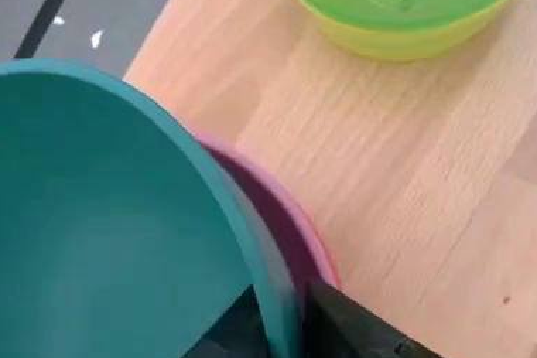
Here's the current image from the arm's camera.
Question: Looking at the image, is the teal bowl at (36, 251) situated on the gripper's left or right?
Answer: Left

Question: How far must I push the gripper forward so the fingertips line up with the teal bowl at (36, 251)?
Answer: 41 mm

